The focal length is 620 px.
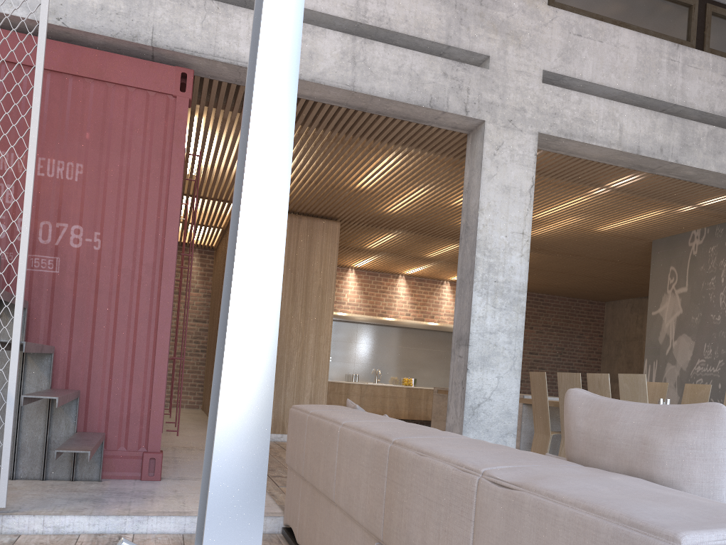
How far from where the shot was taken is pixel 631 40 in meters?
6.18

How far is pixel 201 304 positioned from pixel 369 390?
12.2ft

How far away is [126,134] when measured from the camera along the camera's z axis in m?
4.79

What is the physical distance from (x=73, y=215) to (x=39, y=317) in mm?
771

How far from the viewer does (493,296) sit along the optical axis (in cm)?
540

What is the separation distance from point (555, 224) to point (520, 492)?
308 inches

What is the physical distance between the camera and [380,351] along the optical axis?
12868 millimetres

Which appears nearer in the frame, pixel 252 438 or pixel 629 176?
pixel 252 438

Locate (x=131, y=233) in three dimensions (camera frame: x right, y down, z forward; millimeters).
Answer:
(-1706, -278, 4683)

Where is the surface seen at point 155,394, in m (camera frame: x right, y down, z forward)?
(-1.54, 0.90, 4.55)

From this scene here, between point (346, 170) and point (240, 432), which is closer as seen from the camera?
point (240, 432)

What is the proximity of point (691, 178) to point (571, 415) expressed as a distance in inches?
226

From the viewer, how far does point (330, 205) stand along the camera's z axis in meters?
8.69

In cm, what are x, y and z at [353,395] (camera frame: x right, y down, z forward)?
(-18, 237, 1191)

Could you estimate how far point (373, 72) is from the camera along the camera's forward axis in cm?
533

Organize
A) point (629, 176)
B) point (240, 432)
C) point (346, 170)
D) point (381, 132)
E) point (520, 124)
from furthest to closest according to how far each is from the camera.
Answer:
point (346, 170) > point (629, 176) > point (381, 132) > point (520, 124) > point (240, 432)

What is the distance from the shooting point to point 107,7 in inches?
187

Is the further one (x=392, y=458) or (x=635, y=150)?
(x=635, y=150)

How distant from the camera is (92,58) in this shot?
4764mm

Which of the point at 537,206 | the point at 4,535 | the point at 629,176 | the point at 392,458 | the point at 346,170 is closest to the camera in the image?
the point at 392,458

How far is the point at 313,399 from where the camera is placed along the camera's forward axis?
28.6 feet

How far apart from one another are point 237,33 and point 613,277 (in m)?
9.29

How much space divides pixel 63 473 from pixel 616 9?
627 cm
